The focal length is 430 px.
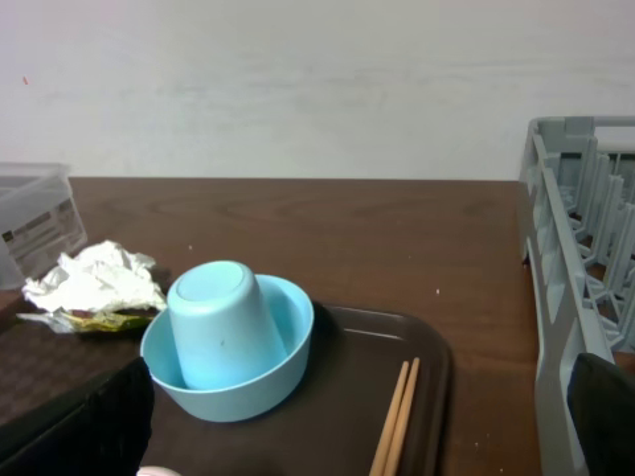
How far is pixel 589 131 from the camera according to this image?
0.46 meters

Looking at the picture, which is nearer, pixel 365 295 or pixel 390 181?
pixel 365 295

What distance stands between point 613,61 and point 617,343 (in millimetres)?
358

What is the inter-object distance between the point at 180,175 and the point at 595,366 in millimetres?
714

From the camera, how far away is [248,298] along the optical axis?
27.3 centimetres

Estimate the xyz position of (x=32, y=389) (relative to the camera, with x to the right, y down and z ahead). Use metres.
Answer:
(-0.216, 0.115, 0.343)

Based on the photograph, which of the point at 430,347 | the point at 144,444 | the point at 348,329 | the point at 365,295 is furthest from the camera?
the point at 365,295

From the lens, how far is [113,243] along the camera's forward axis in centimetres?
42.8

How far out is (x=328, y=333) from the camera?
1.164ft

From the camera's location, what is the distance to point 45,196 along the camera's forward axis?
48.3 cm

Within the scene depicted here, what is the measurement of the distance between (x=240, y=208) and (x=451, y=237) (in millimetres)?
288

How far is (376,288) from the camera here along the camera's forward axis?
0.41 meters

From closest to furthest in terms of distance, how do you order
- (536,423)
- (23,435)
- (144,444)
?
(23,435) < (144,444) < (536,423)

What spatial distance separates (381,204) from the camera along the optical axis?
0.56 meters

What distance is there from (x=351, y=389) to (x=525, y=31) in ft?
1.48

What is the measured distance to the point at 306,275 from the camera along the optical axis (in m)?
0.44

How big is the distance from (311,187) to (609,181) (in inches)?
15.06

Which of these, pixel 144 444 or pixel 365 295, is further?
pixel 365 295

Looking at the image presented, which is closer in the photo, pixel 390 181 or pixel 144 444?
pixel 144 444

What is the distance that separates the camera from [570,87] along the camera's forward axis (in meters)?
0.50

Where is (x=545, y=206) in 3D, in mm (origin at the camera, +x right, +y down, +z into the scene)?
(179, -24, 322)

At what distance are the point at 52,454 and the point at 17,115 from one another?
0.86m

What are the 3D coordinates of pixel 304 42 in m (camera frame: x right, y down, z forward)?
(-0.015, -0.255, 0.560)
